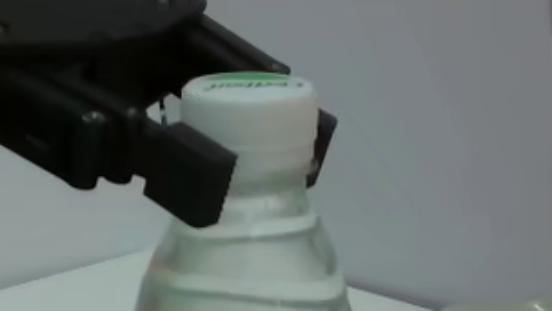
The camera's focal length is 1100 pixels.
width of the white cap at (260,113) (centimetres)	3.4
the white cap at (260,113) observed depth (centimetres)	27.2
